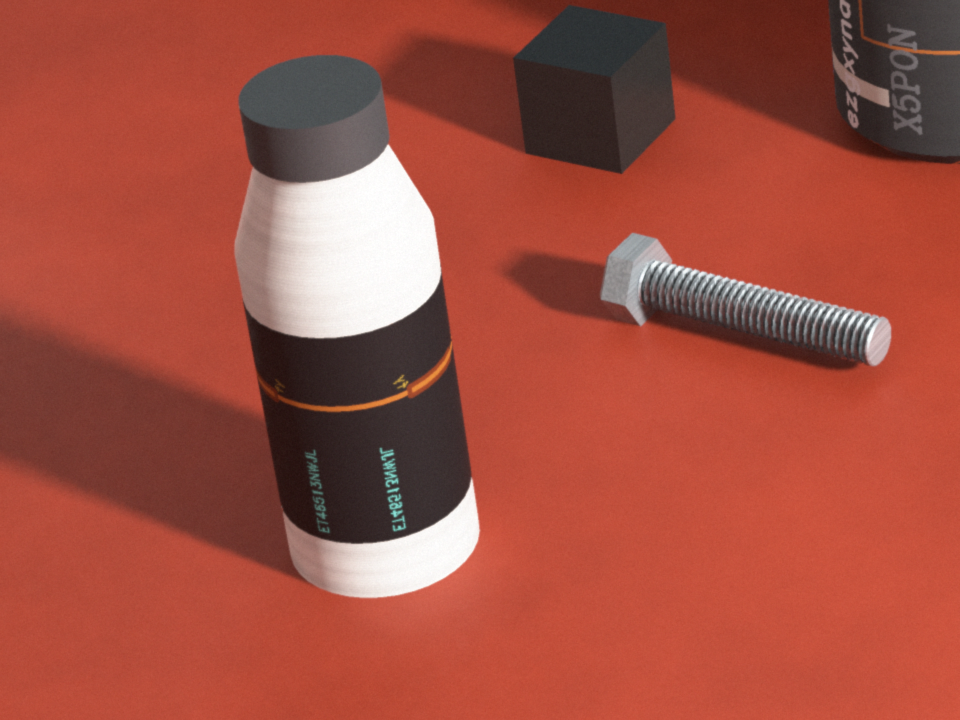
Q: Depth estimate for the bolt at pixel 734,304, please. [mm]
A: 871 mm
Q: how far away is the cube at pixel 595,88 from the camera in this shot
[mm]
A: 939 mm
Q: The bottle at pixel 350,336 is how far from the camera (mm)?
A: 777 mm
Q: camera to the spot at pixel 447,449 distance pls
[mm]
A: 805 mm
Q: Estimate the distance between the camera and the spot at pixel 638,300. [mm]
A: 887 mm
